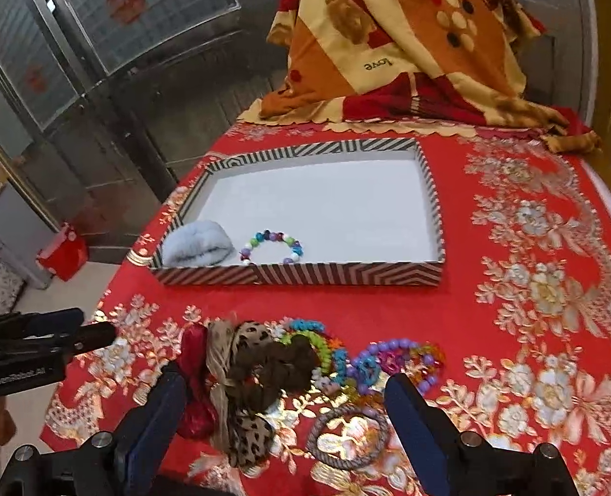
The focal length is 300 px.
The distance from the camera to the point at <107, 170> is 123.8 centimeters.
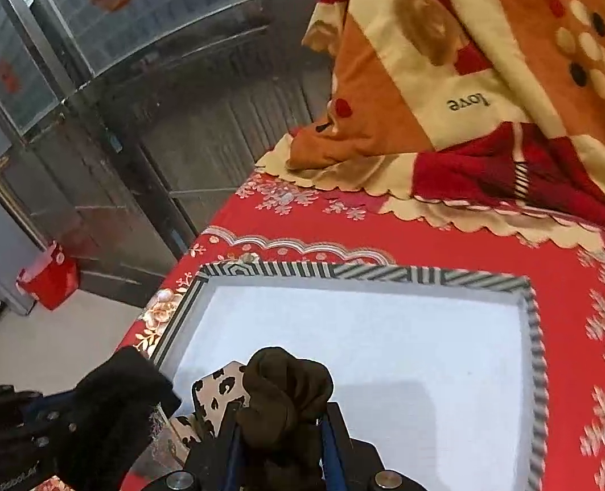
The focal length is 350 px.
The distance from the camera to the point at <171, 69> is 77.9 centimeters.
